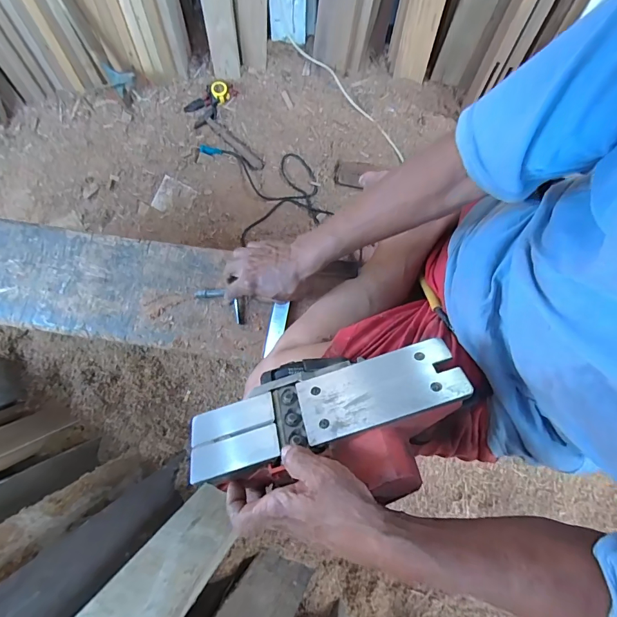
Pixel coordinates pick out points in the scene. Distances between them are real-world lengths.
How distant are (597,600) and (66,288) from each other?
2.556ft

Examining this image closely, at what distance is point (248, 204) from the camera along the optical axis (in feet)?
4.311

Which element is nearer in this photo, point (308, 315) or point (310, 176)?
point (308, 315)

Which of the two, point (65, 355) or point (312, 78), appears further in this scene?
point (312, 78)

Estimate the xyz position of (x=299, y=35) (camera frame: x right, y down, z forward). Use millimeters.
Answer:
(-33, -954, 1342)

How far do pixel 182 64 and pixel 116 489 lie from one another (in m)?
1.317

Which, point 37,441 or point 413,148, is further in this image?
point 413,148

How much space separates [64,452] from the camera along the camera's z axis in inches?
39.40

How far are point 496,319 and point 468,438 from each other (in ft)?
0.497

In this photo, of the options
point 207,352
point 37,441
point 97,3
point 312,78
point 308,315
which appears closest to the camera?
point 308,315

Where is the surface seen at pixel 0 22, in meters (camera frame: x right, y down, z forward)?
(-0.926, -0.860, 1.159)

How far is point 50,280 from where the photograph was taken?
65.9 centimetres

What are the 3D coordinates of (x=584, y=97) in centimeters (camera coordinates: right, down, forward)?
(17.8, -13.6, 24.8)

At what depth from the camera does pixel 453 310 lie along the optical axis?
18.88 inches

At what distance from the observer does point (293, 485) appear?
344 mm

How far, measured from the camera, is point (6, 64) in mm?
1259

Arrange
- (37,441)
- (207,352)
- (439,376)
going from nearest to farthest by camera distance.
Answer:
1. (439,376)
2. (207,352)
3. (37,441)

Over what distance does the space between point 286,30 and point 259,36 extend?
0.103m

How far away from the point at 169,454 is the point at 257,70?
1.282m

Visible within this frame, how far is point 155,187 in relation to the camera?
4.341 feet

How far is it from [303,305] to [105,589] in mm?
561

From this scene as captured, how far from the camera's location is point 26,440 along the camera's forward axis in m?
0.989

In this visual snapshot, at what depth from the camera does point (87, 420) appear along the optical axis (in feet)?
3.535
